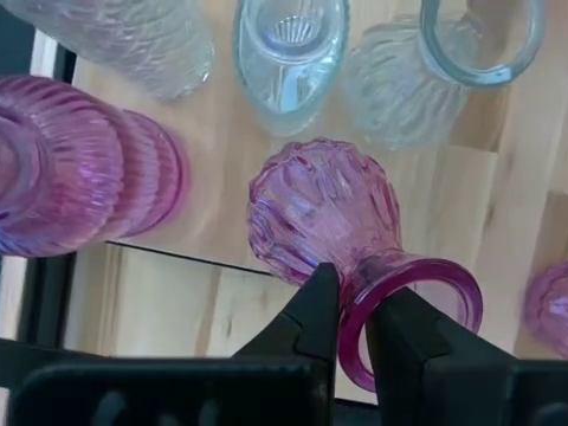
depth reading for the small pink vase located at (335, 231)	11.8 centimetres.
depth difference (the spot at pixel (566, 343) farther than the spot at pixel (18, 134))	11.7 centimetres.
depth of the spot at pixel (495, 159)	26.1 centimetres.
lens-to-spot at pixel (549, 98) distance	25.8 centimetres.
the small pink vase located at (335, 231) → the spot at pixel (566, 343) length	21.9 centimetres.
